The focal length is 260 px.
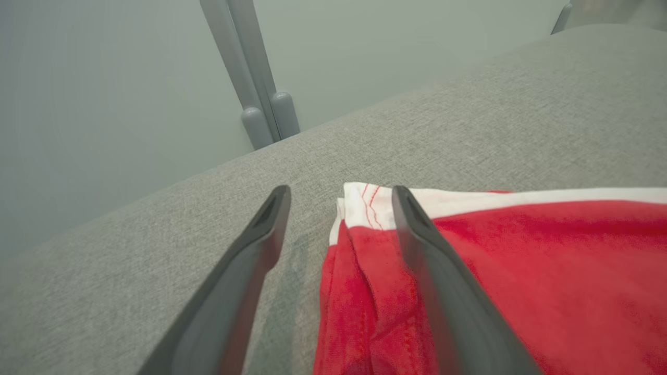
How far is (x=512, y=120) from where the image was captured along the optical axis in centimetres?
18.4

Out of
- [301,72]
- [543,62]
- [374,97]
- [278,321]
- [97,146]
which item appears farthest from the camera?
[374,97]

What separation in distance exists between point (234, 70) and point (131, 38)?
0.441ft

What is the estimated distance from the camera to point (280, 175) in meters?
0.172

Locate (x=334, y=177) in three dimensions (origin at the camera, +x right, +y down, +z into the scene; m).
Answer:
(-0.001, 0.001, 0.163)

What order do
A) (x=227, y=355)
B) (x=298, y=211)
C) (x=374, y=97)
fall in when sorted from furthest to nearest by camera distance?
1. (x=374, y=97)
2. (x=298, y=211)
3. (x=227, y=355)

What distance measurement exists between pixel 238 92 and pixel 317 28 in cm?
17.2

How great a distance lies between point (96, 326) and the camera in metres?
0.110

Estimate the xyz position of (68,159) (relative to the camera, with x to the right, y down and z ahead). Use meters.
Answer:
(-0.392, -0.024, 0.351)

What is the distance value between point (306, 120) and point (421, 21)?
30.7 cm

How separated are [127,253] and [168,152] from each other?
0.334 metres

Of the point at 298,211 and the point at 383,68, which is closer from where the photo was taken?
the point at 298,211

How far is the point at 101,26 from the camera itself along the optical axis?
0.934 feet

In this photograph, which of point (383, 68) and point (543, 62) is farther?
point (383, 68)

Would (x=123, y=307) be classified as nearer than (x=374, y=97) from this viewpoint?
Yes

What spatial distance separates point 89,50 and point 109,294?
0.331 meters

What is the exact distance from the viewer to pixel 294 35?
1.371 feet

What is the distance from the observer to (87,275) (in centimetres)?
13.2

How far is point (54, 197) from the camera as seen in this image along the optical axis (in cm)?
37.0

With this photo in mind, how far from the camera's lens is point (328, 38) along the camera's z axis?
0.448m

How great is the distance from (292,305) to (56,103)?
0.423 metres

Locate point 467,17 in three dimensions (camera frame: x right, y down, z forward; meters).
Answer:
(0.291, -0.352, 0.558)

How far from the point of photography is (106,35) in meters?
0.292
